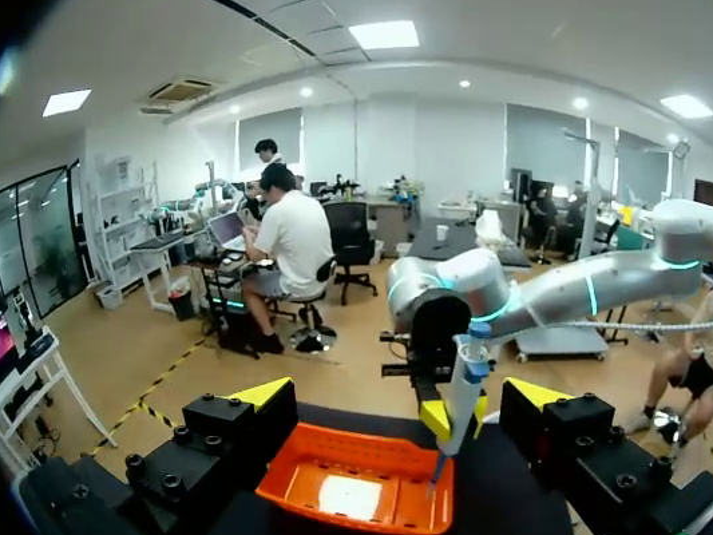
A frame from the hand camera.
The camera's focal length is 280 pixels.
camera-to-pipette at (464, 392) distance (metres) = 0.21
camera-to-bin at (356, 487) distance (metres) = 0.38
camera-to-point (395, 459) distance (metres) = 0.40
camera-to-point (494, 137) distance (metres) = 4.10
camera-to-point (312, 209) distance (metres) = 1.73
camera-to-point (190, 87) distance (metres) = 2.61
distance camera to point (344, 355) (metres) = 1.95
